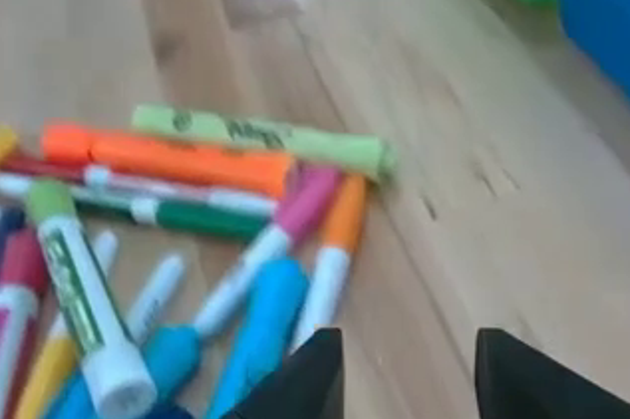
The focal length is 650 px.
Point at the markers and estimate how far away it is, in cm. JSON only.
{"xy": [90, 304], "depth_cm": 21.4}
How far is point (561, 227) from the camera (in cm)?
25.0
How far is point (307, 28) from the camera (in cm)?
34.4
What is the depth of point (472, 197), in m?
0.264
